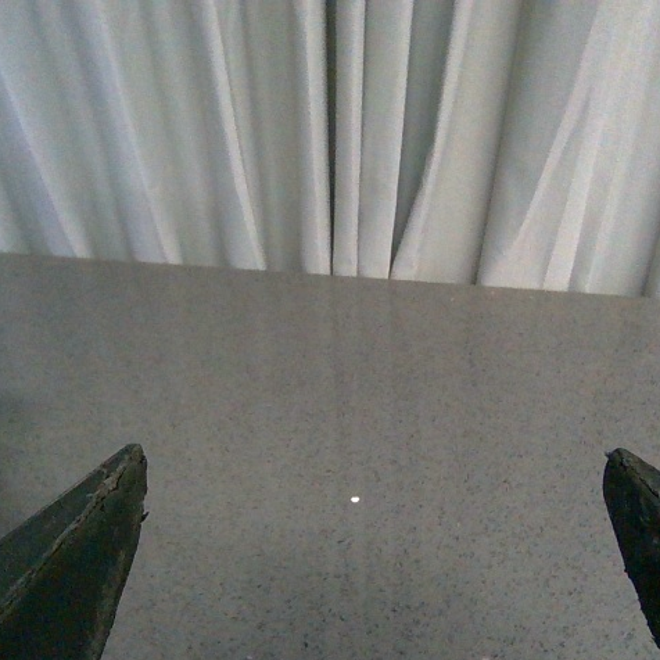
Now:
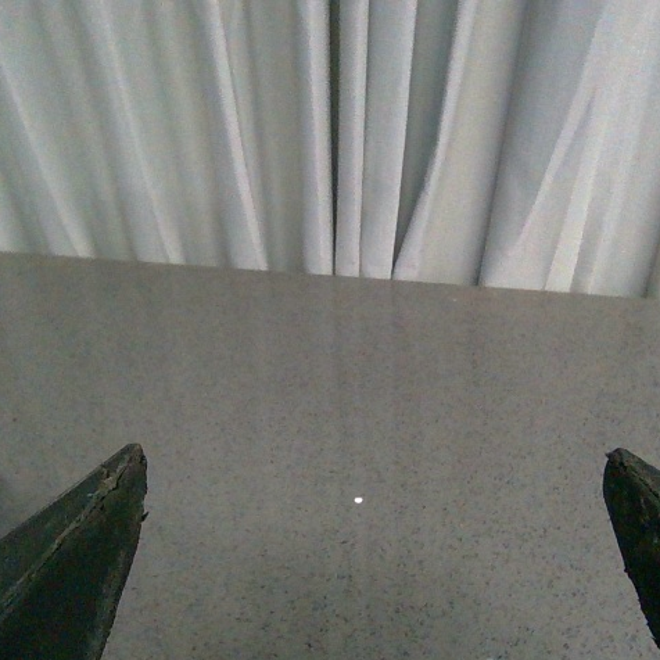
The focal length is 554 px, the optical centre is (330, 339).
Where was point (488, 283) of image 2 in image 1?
[486, 282]
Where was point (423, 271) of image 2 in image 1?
[421, 270]
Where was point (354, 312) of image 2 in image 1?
[351, 312]
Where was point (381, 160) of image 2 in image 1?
[379, 159]
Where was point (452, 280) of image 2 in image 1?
[450, 279]
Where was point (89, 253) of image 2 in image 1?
[87, 253]
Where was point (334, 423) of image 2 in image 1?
[331, 422]
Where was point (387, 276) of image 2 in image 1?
[385, 275]
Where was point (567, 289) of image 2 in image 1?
[565, 287]
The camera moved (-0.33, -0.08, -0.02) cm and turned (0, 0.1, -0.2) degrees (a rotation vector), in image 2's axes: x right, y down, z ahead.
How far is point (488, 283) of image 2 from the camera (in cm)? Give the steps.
Same point in image 1: (486, 282)
Lens distortion: small
Without the rotation = (486, 282) rotated by (0, -0.1, 0.2) degrees = (485, 283)
Disparity in x = 485 − 488 = -3 px, too small to triangulate
Estimated depth ≈ 64.4 cm
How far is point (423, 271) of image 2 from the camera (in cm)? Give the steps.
Same point in image 1: (421, 270)
Lens distortion: small
Without the rotation = (421, 270) rotated by (0, -0.1, 0.2) degrees = (420, 270)
Disparity in x = 420 − 423 = -3 px, too small to triangulate
Estimated depth ≈ 66.1 cm
